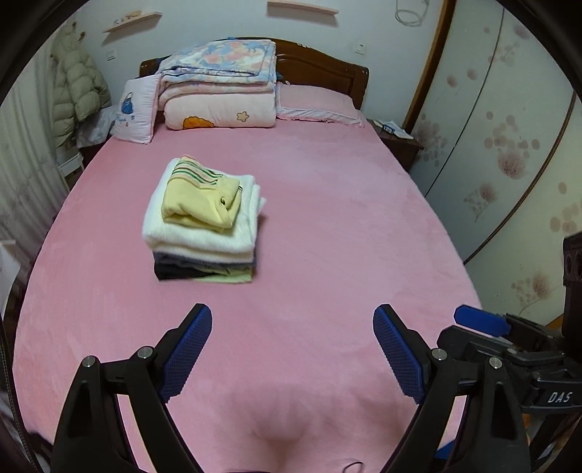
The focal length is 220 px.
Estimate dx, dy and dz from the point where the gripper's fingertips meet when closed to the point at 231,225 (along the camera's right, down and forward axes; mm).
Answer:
(-125, -80, 337)

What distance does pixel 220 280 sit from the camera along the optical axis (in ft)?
1.82

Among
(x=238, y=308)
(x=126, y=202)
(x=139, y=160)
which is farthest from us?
(x=139, y=160)

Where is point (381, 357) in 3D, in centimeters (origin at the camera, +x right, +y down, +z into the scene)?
(22.6, 27.4, 47.2)

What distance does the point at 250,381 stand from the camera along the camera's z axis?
405 millimetres

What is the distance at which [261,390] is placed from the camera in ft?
1.30

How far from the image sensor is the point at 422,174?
1693 millimetres

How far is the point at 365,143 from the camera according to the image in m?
1.20

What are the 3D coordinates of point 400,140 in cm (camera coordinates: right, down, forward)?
(89.0, -85.0, 150.3)

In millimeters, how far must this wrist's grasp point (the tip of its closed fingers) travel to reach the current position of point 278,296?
435

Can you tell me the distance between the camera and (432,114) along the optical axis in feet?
4.68

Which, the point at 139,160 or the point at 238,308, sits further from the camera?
the point at 139,160

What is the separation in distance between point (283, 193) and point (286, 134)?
525mm

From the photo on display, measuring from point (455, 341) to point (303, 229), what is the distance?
2.034 feet

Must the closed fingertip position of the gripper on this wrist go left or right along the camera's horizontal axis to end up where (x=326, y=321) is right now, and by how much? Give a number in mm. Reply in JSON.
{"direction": "right", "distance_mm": 90}

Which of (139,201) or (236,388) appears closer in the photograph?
(236,388)

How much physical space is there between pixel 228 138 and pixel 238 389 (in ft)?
3.50

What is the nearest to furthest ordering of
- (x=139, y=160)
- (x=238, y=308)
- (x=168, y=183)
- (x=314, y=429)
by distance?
1. (x=314, y=429)
2. (x=168, y=183)
3. (x=238, y=308)
4. (x=139, y=160)

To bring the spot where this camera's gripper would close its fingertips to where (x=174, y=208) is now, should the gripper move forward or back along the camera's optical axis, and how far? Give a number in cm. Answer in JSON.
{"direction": "forward", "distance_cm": 27.9}

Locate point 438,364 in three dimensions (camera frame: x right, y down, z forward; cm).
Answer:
(5.8, 4.6, 6.5)

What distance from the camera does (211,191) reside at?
0.47 metres

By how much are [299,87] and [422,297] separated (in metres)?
1.52

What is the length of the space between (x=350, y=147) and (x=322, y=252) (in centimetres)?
77.7

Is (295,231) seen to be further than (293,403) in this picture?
Yes

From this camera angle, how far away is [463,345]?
0.301 ft

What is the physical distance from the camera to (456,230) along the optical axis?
134.1 cm

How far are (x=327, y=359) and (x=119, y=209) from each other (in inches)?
32.93
